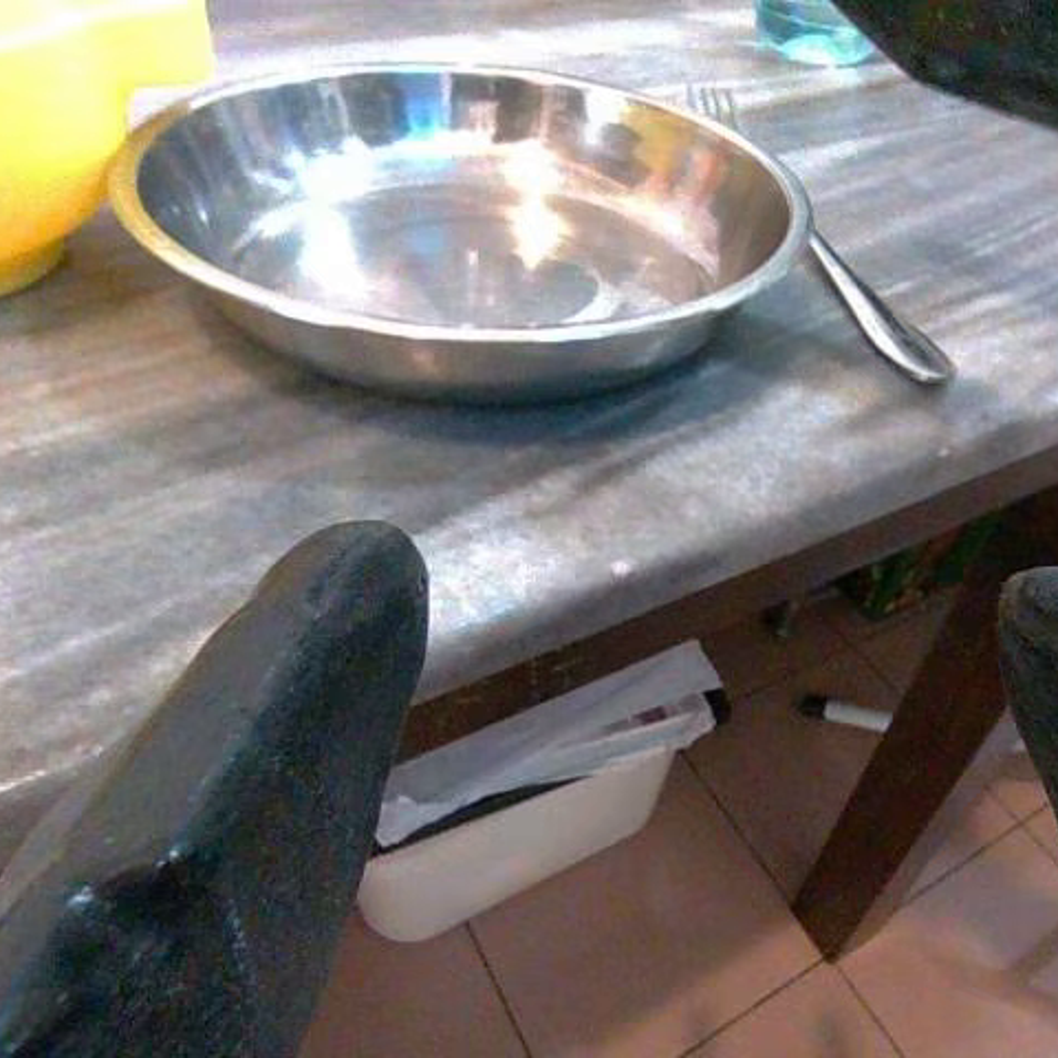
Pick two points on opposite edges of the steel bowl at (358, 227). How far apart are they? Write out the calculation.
True size ≈ 14.9 cm
Edge pixels: (120, 216), (798, 250)
Size in the image = √((798 - 120)² + (250 - 216)²) = 679 px
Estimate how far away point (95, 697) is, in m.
0.140
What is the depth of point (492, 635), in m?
0.164
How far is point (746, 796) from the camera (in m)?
0.962
